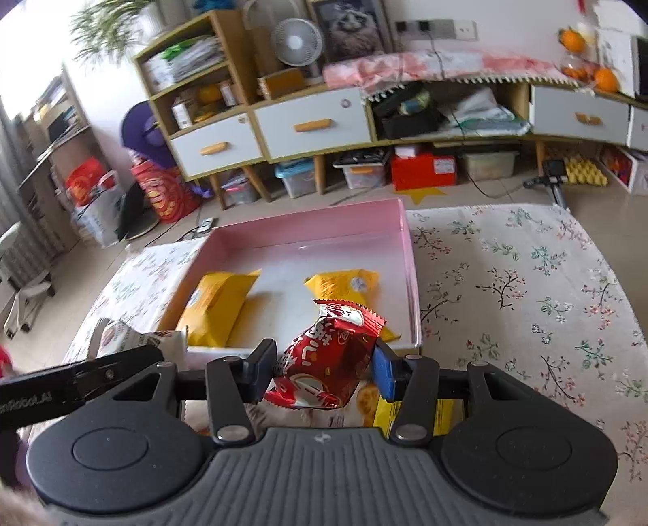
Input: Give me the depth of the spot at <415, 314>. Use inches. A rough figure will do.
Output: 8 inches
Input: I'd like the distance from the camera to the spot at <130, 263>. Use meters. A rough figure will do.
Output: 0.50 meters
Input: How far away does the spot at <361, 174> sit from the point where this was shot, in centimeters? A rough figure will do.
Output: 104 centimeters
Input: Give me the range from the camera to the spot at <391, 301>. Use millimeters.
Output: 284 millimeters
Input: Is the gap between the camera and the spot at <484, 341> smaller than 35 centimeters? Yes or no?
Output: yes
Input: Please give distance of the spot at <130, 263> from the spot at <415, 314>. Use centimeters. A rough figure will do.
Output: 53 centimeters
